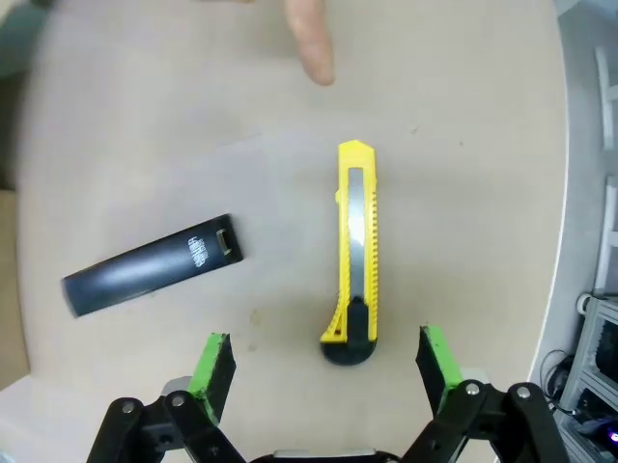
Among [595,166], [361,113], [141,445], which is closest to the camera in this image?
[141,445]

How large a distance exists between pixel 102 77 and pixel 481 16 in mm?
298

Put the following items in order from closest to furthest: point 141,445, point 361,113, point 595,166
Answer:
point 141,445, point 361,113, point 595,166

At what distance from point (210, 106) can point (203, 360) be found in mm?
173

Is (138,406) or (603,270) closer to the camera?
(138,406)

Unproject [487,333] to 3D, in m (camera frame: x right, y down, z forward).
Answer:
(0.132, 0.069, 0.229)

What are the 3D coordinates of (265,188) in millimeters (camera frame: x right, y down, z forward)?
(-29, -33, 225)

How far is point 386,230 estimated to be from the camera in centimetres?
22.4

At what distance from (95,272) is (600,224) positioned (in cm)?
156.8

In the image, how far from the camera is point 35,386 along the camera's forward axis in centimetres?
25.5

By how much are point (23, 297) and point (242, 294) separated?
221 mm

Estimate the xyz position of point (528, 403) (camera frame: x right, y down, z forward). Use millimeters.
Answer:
(64, 48, 79)

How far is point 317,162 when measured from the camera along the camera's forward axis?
0.222 metres

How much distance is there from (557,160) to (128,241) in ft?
1.072

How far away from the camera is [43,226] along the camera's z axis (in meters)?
0.236

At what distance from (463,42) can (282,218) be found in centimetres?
18.4

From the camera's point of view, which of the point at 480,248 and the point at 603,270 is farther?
the point at 603,270

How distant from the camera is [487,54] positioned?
0.683ft

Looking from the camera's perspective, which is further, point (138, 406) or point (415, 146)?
point (415, 146)

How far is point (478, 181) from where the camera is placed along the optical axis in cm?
21.8

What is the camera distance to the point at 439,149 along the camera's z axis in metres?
0.217

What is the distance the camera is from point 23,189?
23.4 cm

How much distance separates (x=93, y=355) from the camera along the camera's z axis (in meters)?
0.245
